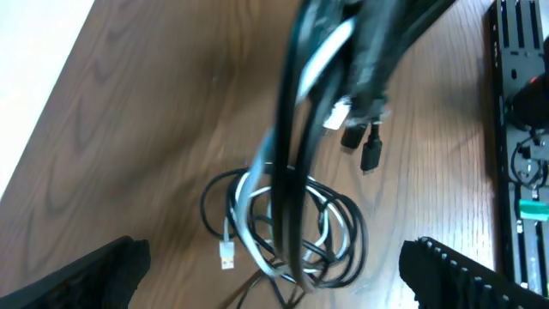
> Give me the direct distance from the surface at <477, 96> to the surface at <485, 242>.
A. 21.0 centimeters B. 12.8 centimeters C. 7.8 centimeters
A. 21.0 centimeters
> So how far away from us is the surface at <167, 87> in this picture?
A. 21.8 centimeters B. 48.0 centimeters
B. 48.0 centimeters
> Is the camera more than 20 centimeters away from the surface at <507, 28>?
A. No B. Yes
B. Yes
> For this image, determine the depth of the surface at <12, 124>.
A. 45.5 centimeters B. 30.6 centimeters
A. 45.5 centimeters
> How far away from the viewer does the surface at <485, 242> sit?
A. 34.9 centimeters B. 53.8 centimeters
A. 34.9 centimeters
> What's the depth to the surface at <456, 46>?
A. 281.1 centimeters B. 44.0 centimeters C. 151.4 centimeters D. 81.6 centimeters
B. 44.0 centimeters
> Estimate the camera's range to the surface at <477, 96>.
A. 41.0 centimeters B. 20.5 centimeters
A. 41.0 centimeters
